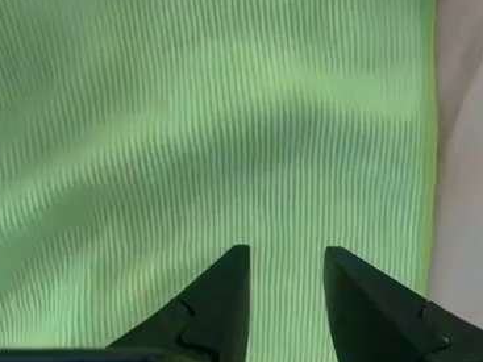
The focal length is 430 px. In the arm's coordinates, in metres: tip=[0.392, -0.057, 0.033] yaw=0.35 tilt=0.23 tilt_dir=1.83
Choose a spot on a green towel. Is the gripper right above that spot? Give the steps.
Green towel: pixel (119, 111)
Spot straight below the gripper: (282, 234)
Offset right in the image ≈ -0.055 m
Offset up in the image ≈ 0.042 m
Image right, in the arm's axes = (cos(yaw), sin(yaw)) = (cos(0.35), sin(0.35)) = (0.939, 0.343)
Image up, in the arm's axes = (-sin(yaw), cos(yaw)) = (-0.343, 0.939)
Move = offset right × image right + offset up × image up = -0.055 × (0.939, 0.343) + 0.042 × (-0.343, 0.939) = (-0.066, 0.021) m
Goal = tip + move = (0.392, -0.057) + (-0.066, 0.021) = (0.326, -0.036) m
Length of the move = √((-0.066)² + 0.021²) = 0.069 m
Lined up (within 0.02 m)? 0.069 ≥ 0.02, so no
